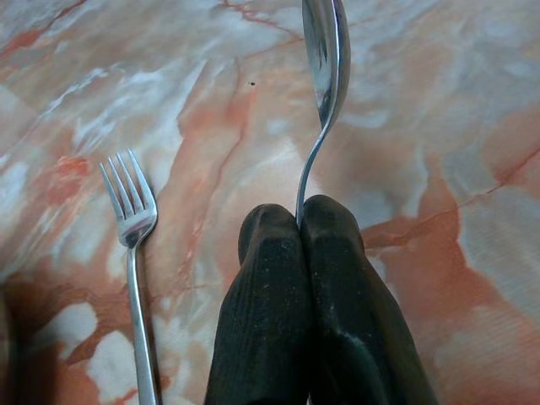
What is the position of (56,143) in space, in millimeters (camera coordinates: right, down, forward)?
(-159, -43, 248)

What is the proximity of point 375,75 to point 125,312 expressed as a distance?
17.0cm

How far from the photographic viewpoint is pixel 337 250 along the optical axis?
0.229ft

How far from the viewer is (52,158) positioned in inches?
9.46

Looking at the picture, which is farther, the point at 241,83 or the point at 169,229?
the point at 241,83

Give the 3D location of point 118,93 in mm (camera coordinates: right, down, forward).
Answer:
(-116, -82, 254)

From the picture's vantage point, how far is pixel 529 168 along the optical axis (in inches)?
5.01

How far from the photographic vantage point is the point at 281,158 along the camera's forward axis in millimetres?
168

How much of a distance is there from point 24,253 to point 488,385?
234mm

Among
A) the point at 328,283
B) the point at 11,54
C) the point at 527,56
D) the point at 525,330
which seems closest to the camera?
the point at 328,283

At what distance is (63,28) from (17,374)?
1.177ft

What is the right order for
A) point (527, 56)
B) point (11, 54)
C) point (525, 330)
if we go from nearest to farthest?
point (525, 330)
point (527, 56)
point (11, 54)

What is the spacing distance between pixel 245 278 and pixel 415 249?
84 mm

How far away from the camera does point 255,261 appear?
0.222 ft

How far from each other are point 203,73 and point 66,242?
0.14 m

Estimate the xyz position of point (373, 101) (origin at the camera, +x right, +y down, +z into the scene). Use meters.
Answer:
(0.050, -0.050, 0.168)

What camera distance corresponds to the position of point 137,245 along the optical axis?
0.547 ft

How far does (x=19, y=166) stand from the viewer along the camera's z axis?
0.25m

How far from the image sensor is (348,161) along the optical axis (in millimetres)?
154

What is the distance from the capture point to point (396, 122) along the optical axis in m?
0.16

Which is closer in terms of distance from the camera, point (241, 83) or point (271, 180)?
point (271, 180)

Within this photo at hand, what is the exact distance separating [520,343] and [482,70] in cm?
12.1

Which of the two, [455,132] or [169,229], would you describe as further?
[169,229]
